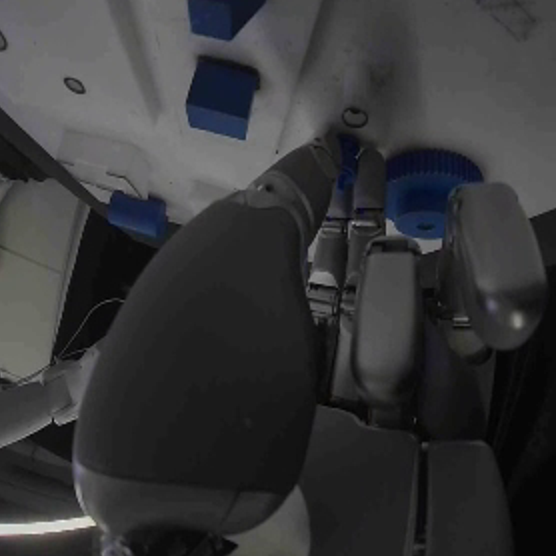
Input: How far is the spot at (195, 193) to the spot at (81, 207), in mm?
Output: It's about 1577 mm.
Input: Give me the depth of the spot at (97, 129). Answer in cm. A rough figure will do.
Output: It's 15 cm away.
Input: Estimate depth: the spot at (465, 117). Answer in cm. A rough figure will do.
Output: Around 9 cm.
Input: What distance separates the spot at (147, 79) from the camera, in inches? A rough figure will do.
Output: Roughly 4 in from the viewpoint.
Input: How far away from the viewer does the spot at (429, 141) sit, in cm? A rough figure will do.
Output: About 11 cm.
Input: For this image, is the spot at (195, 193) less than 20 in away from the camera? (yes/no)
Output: Yes.
